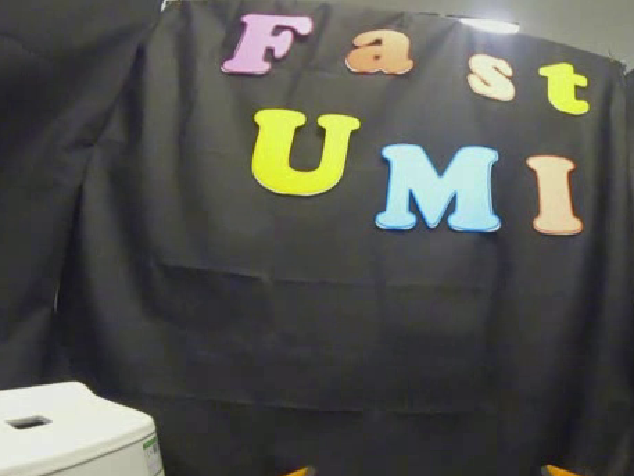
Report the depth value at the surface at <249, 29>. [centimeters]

The surface at <249, 29> sits about 154.2cm away.

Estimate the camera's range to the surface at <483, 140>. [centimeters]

Close to 137.0cm.

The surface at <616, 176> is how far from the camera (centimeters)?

Close to 123.5cm.

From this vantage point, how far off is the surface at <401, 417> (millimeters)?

Close to 1077mm.

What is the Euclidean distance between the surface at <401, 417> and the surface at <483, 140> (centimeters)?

99.8cm

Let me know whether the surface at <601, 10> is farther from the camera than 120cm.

Yes

